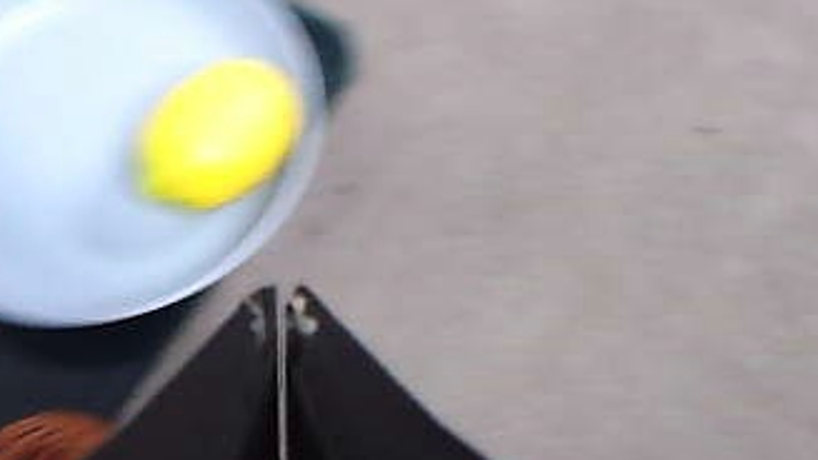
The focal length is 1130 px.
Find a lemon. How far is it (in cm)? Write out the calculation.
Pixel: (216, 131)
Edges: (143, 197), (291, 78)
Apparent size = √((291 - 143)² + (197 - 78)²) = 190 px
True size ≈ 8.5 cm
Depth = focal length · true size / apparent size = 1130 · 8.5 / 190 = 50.6 cm
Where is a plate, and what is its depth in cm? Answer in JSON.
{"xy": [11, 136], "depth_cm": 54.7}
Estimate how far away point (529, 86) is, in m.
0.537
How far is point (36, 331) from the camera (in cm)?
49.8
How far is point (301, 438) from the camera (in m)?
0.107
